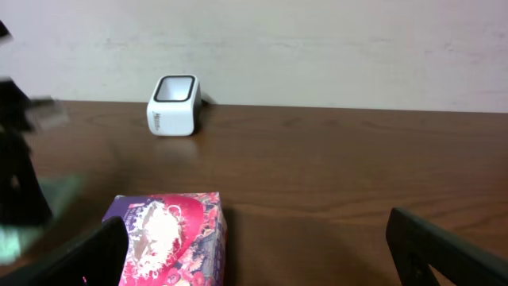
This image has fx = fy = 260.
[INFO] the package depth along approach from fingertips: 4.5 inches
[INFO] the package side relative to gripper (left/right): left
